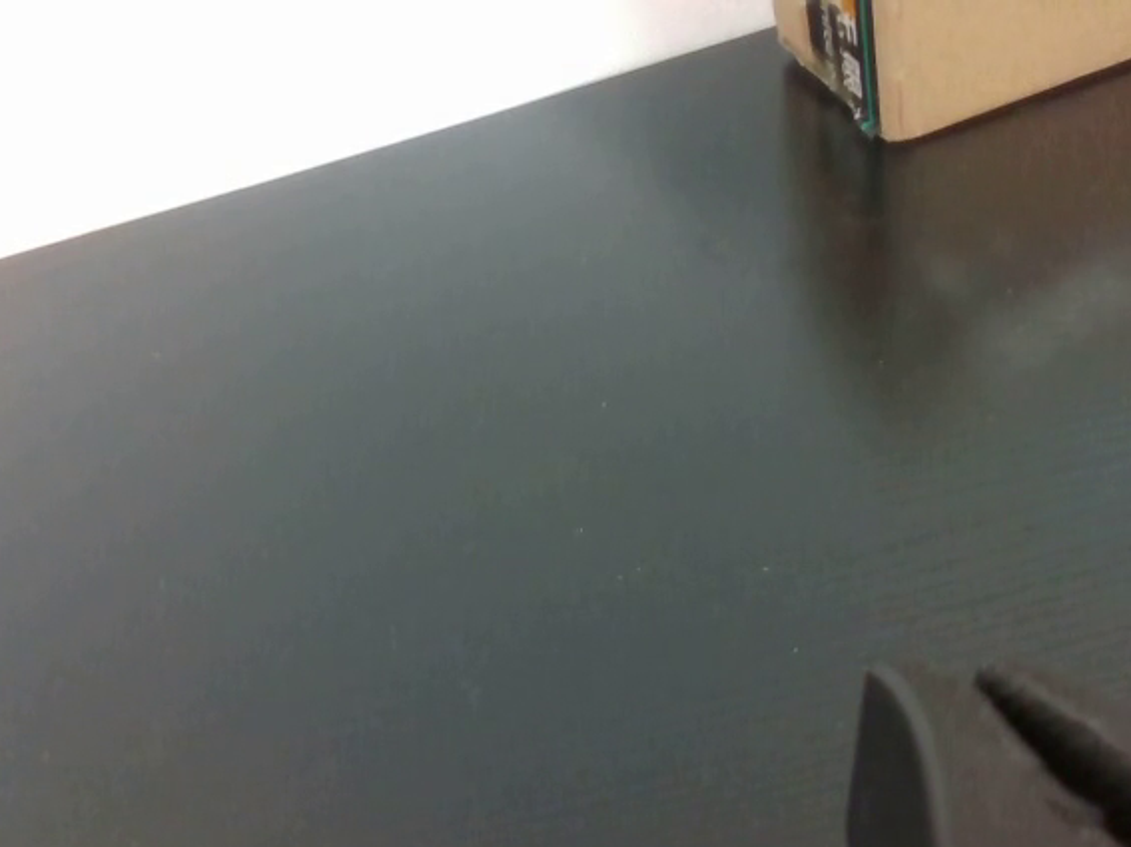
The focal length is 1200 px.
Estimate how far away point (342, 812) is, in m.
0.300
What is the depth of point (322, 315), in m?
0.479
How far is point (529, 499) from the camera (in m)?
0.363
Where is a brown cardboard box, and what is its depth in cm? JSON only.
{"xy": [976, 60], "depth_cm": 42.5}
